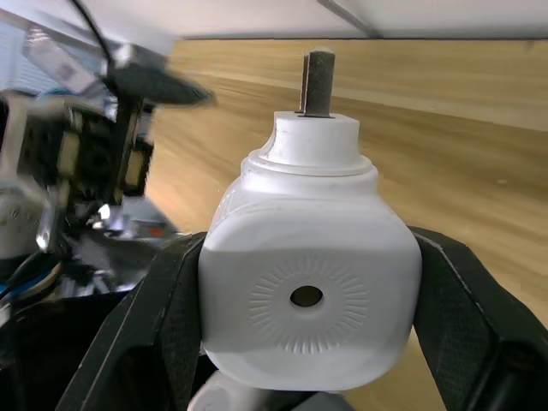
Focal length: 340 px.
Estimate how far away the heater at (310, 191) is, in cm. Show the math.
Real size ≈ 8.7 cm
Endpoints: (310, 52), (310, 390)
Size in the image = 390 − 52 = 338 px
Distance from the camera = focal length × real size ÷ size in the image = 340 × 8.7 ÷ 338 = 8.8 cm
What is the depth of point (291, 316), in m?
0.082
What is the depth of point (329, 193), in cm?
7.8
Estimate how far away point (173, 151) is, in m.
0.561
